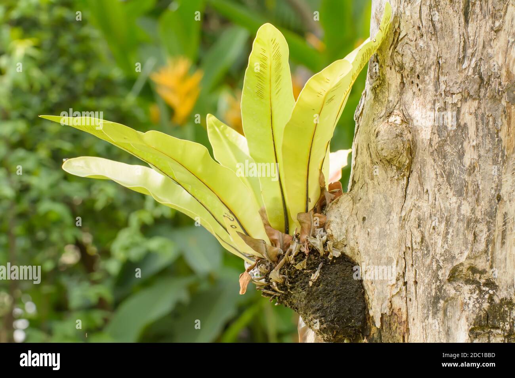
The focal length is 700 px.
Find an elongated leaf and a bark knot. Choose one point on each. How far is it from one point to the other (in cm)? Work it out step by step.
Elongated leaf: pixel (181, 168), depth: about 98.1 cm
Bark knot: pixel (394, 142), depth: about 93.1 cm
Offset in the image plane: about 29.2 cm
Depth offset = 98.1 - 93.1 = 5.0 cm
Distance = sqrt(offset in the image plane^2 + depth offset^2) = sqrt(29.2^2 + 5.0^2) = 29.6 cm
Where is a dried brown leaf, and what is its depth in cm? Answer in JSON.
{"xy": [260, 246], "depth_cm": 100.9}
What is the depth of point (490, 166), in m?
0.91
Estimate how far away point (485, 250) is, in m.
0.90
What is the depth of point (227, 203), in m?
1.02
